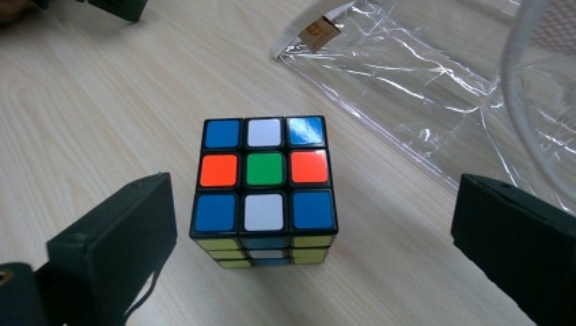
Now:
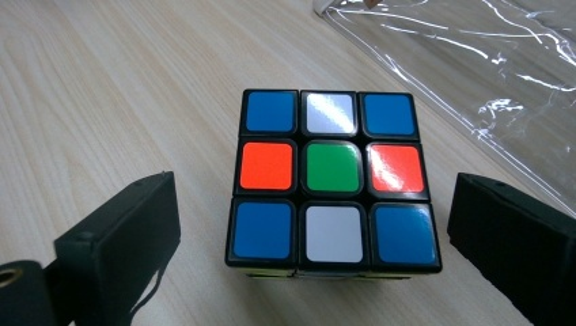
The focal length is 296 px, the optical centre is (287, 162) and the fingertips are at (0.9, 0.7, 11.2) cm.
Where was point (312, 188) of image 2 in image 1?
[250, 183]
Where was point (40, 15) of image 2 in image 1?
[48, 71]
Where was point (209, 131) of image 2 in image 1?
[187, 155]
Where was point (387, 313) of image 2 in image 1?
[330, 288]
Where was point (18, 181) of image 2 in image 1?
[30, 204]
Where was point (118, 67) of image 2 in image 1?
[112, 109]
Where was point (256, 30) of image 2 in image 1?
[224, 74]
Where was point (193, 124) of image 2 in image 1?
[174, 151]
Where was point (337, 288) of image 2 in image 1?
[290, 272]
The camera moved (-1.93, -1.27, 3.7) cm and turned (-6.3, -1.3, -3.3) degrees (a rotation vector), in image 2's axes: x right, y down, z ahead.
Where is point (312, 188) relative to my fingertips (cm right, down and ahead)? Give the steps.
Same point in image 1: (250, 183)
Lens distortion: small
Corrected for the turn = (250, 183) rotated by (6.3, 1.3, 3.3) degrees = (257, 148)
Disparity in x = 257 - 312 = -55 px
Pixels from centre = 257 - 287 = -30 px
Depth = (focal length * move right - pixels from centre * move ahead) / disparity = (296 * (-1.93) - (-30) * 3.7) / (-55) = (-571.28 - (-111)) / (-55) = -460.28 / (-55) = 8.4 cm
Right of the camera = (x - centre x) * depth / focal length = (312 - 287) * 8.4 / 296 = 0.7 cm
Down from the camera = (y - centre y) * depth / focal length = (188 - 162) * 8.4 / 296 = 0.7 cm
Offset = (right, down, depth) - fingertips = (0.7, 0.7, 8.4) - (0.9, 0.7, 11.2) = (-0.2, 0.0, -2.8) cm
Would closing now pinch that exact spot? maybe
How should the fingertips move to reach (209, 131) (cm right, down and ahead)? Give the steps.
Same point in image 1: (187, 155)
Lens distortion: small
Corrected for the turn = (187, 155) rotated by (6.3, 1.3, 3.3) degrees = (195, 117)
Disparity in x = 195 - 209 = -14 px
Pixels from centre = 195 - 287 = -92 px
Depth = (focal length * move right - pixels from centre * move ahead) / disparity = (296 * (-1.93) - (-92) * 3.7) / (-14) = (-571.28 - (-340.4)) / (-14) = -230.88 / (-14) = 16.5 cm
Right of the camera = (x - centre x) * depth / focal length = (209 - 287) * 16.5 / 296 = -4.3 cm
Down from the camera = (y - centre y) * depth / focal length = (131 - 162) * 16.5 / 296 = -1.7 cm
Offset = (right, down, depth) - fingertips = (-4.3, -1.7, 16.5) - (0.9, 0.7, 11.2) = (-5.2, -2.4, 5.3) cm
Would closing now pinch that exact spot? no
